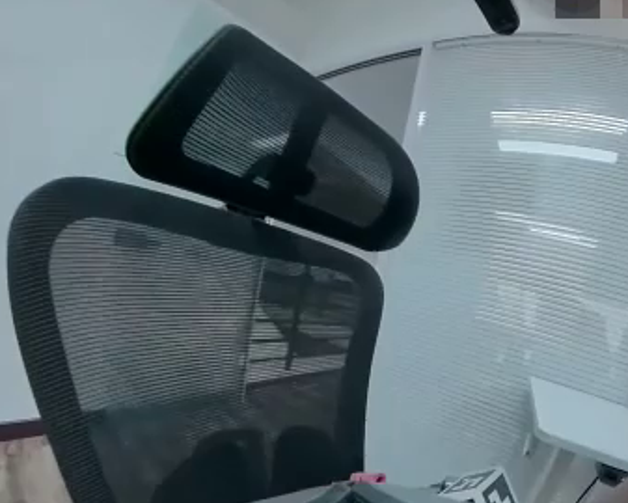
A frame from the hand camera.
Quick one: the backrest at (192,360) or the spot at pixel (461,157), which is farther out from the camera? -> spot at pixel (461,157)
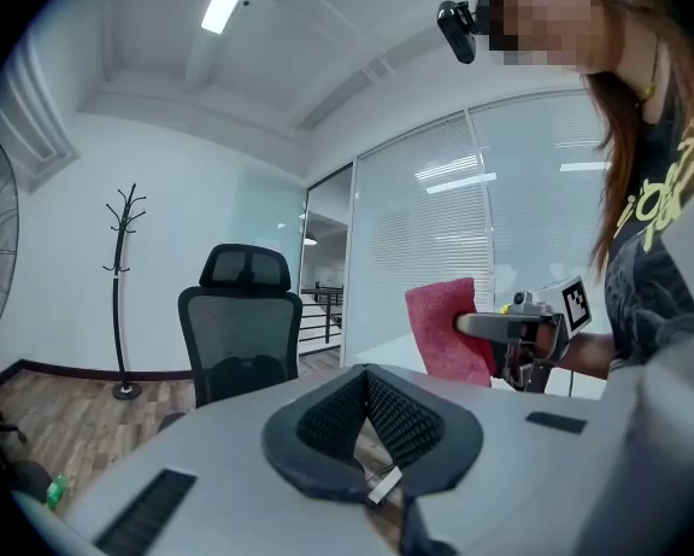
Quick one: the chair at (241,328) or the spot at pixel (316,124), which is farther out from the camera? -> spot at pixel (316,124)
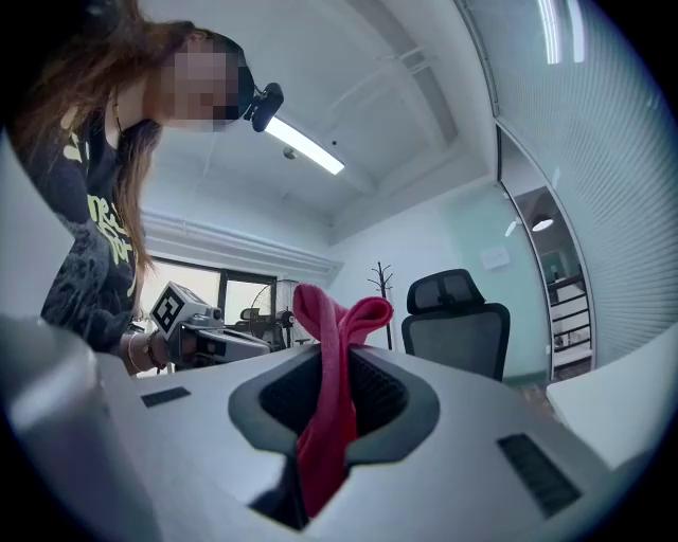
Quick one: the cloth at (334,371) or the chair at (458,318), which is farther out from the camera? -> chair
